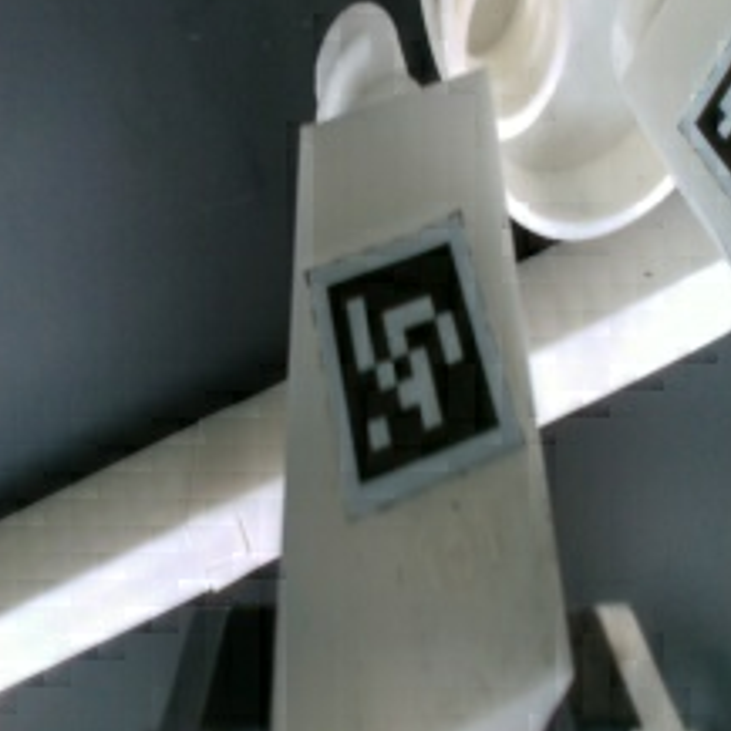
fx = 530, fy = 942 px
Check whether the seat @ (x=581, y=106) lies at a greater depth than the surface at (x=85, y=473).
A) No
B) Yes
A
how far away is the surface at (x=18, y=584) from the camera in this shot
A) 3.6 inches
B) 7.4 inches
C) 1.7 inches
B
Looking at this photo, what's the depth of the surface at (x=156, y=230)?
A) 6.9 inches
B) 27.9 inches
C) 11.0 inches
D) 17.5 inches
A
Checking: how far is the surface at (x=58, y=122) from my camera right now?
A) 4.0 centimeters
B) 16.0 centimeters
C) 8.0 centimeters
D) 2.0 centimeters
B
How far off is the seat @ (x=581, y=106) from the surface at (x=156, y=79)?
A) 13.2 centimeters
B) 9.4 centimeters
A
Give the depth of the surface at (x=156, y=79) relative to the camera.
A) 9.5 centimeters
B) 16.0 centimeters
B
